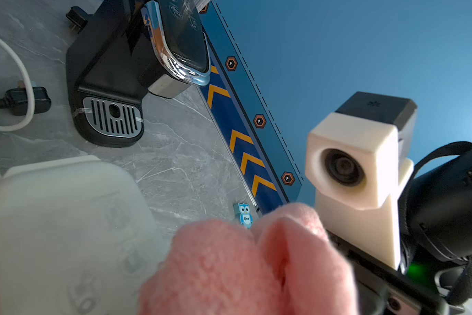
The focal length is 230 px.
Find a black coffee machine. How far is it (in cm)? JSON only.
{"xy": [139, 51], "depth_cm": 33.5}
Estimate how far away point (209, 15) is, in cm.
74.3
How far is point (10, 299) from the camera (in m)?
0.112
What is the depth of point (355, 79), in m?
0.620
